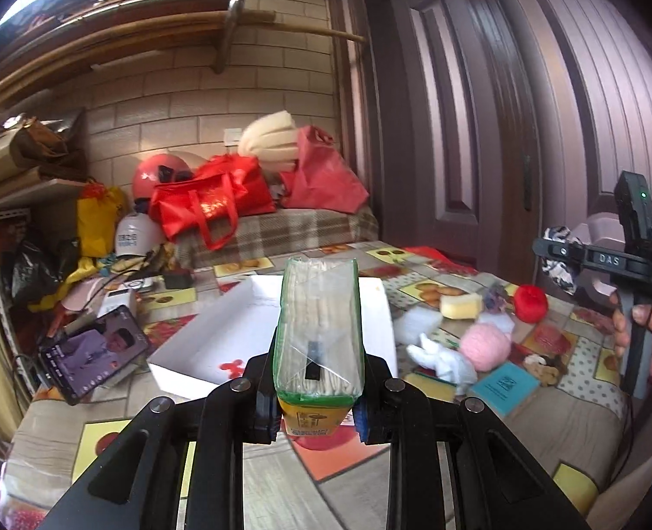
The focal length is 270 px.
Is the distance from the camera to pixel [481, 340] smaller than the distance from the camera to pixel [117, 261]?
A) No
B) Yes
B
How far are pixel [430, 241] and pixel [481, 340] from each other?
A) 84.8 cm
B) 173.0 cm
A
What's the camera depth reading for pixel [362, 221]?
A) 96.5 cm
B) 12.4 cm
C) 48.7 cm
D) 24.6 cm
A
